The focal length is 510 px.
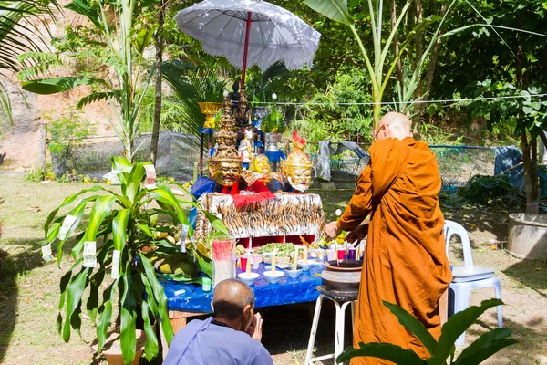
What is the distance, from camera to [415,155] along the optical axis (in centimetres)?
294

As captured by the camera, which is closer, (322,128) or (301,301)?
(301,301)

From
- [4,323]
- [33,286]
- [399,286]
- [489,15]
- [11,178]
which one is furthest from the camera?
[11,178]

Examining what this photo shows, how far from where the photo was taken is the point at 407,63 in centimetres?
1595

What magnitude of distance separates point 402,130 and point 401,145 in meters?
0.16

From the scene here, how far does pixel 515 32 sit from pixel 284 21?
13.5ft

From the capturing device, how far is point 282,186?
16.2ft

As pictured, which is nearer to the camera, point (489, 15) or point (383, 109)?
point (489, 15)

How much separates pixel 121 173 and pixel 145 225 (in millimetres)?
387

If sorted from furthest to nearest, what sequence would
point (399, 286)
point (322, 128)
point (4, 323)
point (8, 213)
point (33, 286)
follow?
point (322, 128), point (8, 213), point (33, 286), point (4, 323), point (399, 286)

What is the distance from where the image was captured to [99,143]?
12719 millimetres

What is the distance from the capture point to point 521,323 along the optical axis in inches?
178

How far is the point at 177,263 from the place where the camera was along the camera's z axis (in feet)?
12.2

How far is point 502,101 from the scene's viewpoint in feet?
21.2

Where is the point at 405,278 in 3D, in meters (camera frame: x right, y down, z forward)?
(0.74, 0.54, 2.86)

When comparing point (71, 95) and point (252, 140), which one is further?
point (71, 95)

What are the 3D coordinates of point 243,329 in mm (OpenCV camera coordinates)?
(-125, 620, 2150)

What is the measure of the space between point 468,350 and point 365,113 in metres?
17.0

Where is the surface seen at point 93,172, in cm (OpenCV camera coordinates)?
(-443, -26, 1256)

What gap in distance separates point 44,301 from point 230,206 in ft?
6.60

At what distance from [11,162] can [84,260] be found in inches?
572

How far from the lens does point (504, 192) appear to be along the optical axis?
1005cm

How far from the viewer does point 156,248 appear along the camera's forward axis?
12.8ft
